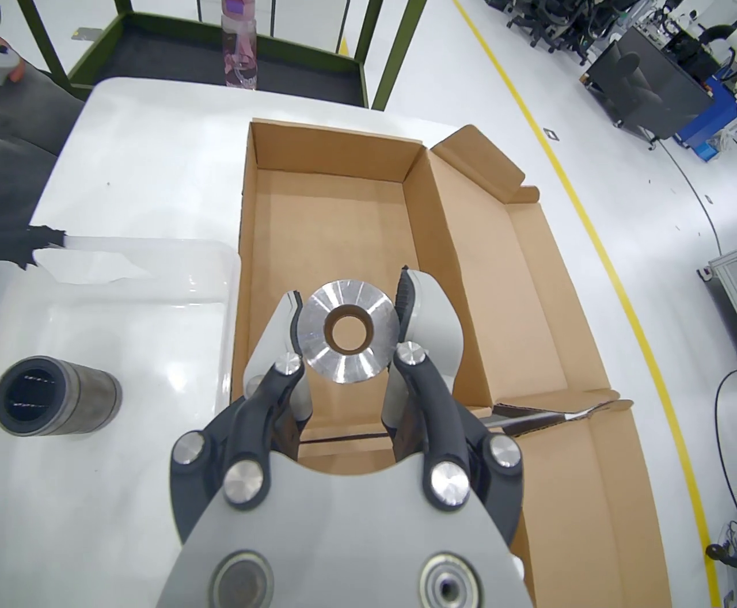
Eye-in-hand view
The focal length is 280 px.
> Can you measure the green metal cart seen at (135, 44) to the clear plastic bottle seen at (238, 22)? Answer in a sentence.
It's about 14 inches.
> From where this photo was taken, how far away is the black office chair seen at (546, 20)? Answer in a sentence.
The depth is 107 inches.
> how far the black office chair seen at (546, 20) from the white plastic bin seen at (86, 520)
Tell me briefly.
Close to 184 inches.
